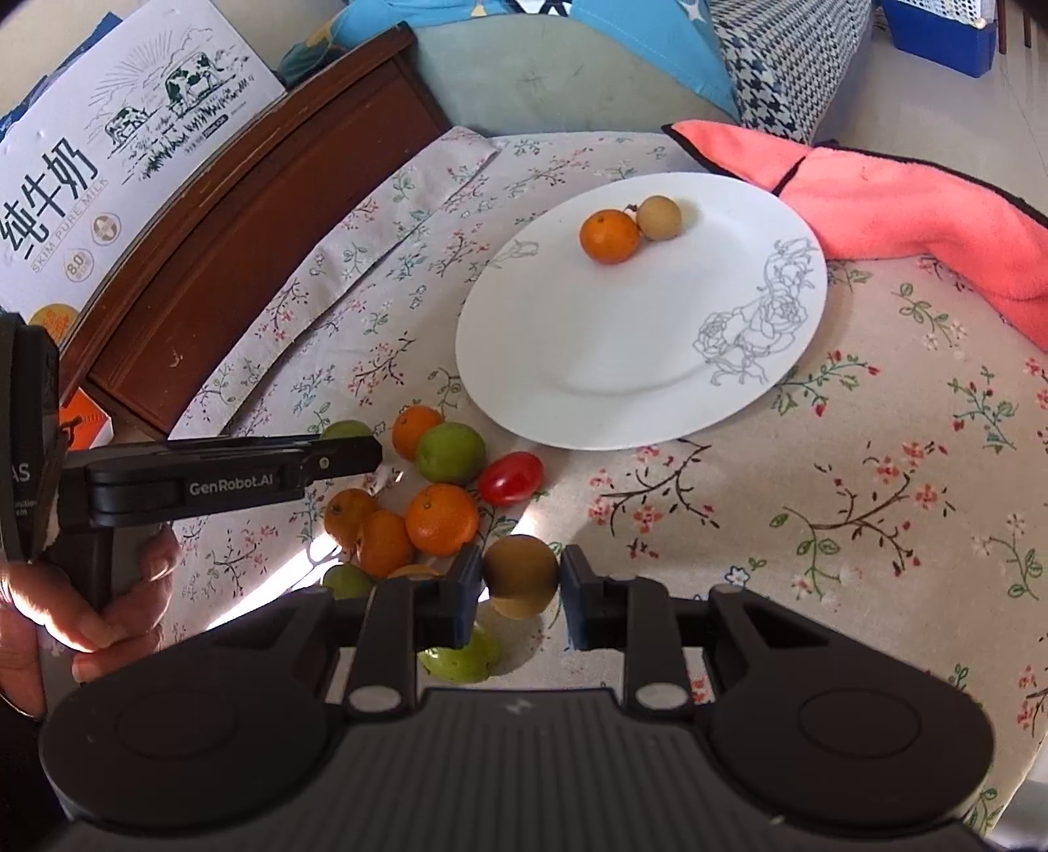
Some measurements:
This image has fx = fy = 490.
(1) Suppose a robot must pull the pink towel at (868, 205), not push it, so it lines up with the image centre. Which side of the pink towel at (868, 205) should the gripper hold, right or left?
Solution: left
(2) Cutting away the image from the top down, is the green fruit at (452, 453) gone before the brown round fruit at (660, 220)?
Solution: no
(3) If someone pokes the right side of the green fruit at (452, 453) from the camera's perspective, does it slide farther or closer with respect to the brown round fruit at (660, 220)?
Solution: farther
